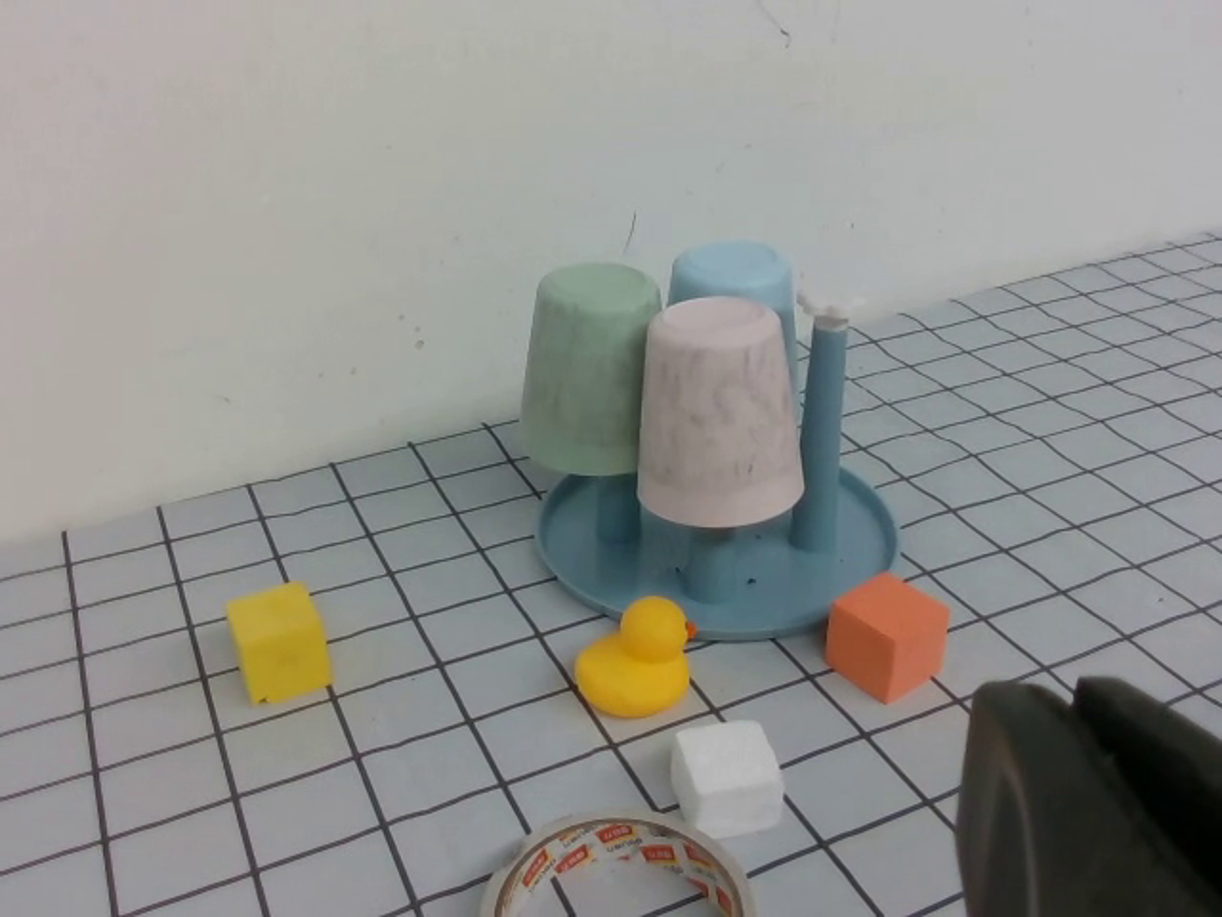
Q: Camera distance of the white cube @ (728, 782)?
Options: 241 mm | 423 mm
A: 423 mm
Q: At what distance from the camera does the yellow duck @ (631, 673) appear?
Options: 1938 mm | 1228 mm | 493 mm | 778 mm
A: 493 mm
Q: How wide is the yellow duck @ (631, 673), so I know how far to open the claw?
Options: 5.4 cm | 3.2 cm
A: 5.4 cm
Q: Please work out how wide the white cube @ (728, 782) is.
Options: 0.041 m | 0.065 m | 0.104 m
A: 0.041 m
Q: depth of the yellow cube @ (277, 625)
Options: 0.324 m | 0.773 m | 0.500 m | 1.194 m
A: 0.500 m
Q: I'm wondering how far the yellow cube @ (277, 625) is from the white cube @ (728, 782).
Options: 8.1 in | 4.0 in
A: 8.1 in
